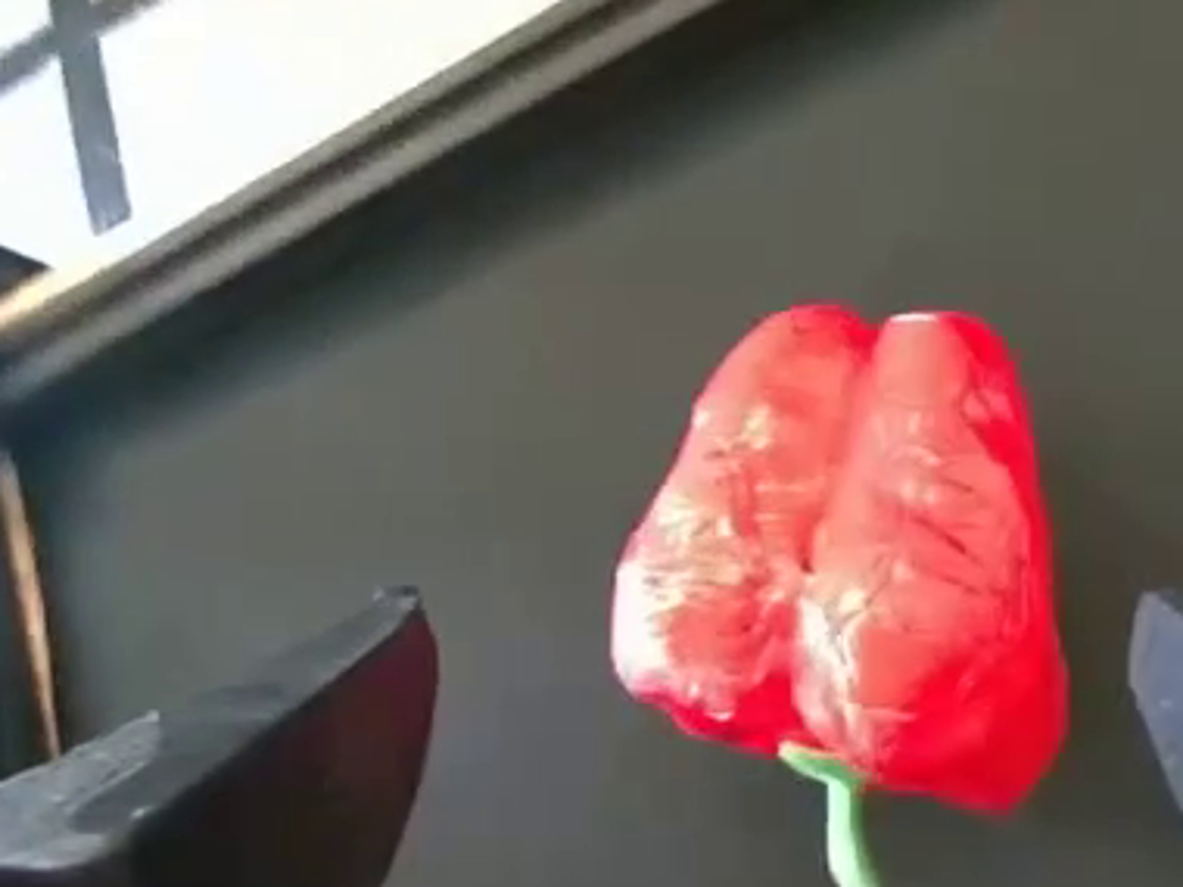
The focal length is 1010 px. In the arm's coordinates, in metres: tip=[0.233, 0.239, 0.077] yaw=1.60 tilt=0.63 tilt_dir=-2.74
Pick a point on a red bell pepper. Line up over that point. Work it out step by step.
Red bell pepper: at (832, 639)
Where the gripper would land: (817, 642)
Offset right in the image ≈ 0.001 m
Offset up in the image ≈ 0.000 m
Image right, in the arm's axes = (cos(yaw), sin(yaw)) = (cos(1.60), sin(1.60)) = (-0.029, 1.000)
Image up, in the arm's axes = (-sin(yaw), cos(yaw)) = (-1.000, -0.029)
Move = offset right × image right + offset up × image up = 0.001 × (-0.029, 1.000) + 0.000 × (-1.000, -0.029) = (0.000, 0.001) m
New position = tip + move = (0.233, 0.239) + (0.000, 0.001) = (0.233, 0.240) m
Distance to move = √(0.000² + 0.001²) = 0.001 m
Lined up already (within 0.02 m)? 0.001 < 0.02, so yes
